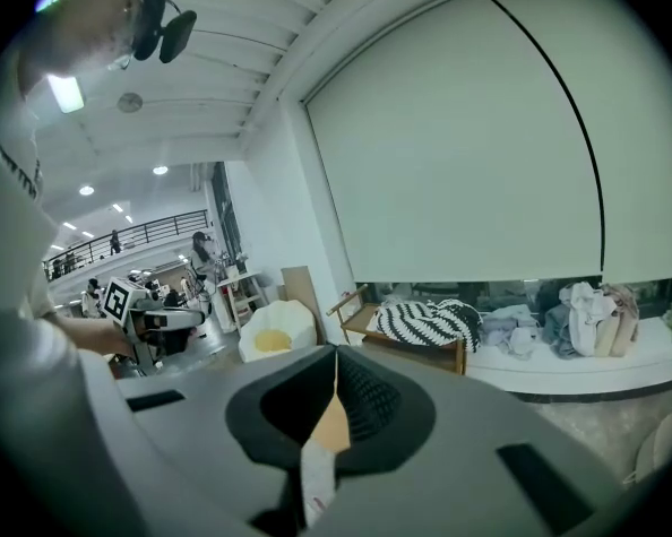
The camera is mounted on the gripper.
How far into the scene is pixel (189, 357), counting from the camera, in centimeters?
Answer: 181.0 centimeters
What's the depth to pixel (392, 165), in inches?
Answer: 39.4 inches
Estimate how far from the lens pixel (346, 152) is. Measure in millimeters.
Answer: 1198 millimeters
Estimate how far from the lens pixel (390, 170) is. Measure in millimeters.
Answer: 1016 millimeters
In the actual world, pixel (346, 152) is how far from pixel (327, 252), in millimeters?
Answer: 841 millimeters
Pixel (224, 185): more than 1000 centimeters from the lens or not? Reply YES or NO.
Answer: NO
